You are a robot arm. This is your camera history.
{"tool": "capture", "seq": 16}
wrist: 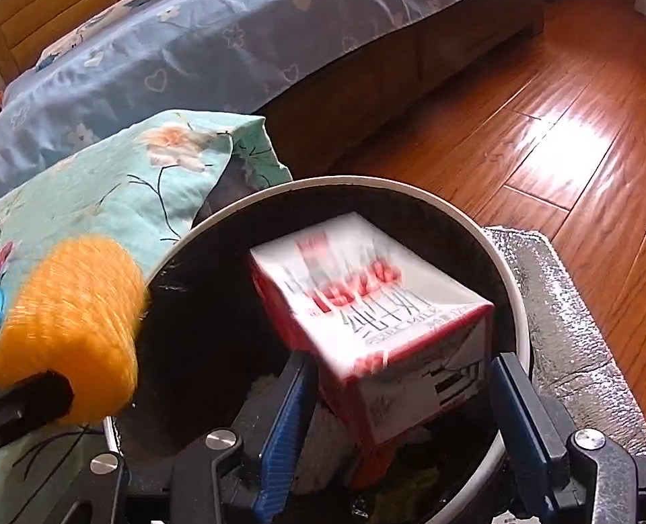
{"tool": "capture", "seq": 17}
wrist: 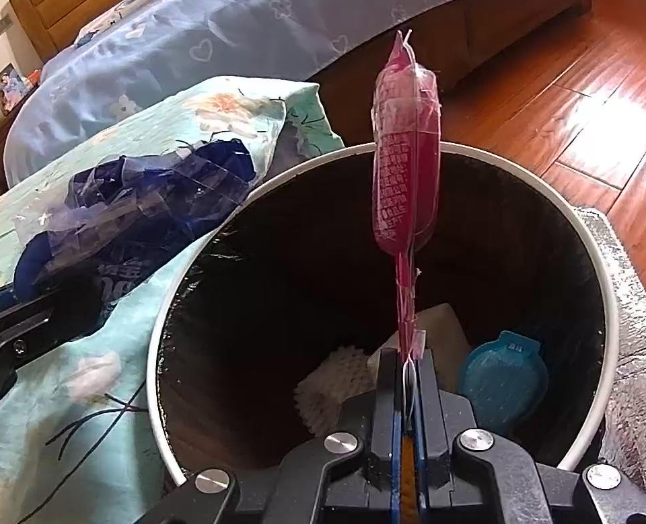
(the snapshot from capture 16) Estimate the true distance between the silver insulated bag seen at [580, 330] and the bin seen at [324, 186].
about 293mm
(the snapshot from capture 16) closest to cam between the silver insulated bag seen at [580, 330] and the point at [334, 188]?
the point at [334, 188]
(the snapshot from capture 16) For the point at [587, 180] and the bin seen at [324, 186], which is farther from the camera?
the point at [587, 180]
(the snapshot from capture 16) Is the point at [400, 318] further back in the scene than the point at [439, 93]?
no
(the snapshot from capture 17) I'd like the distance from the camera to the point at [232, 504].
about 66mm
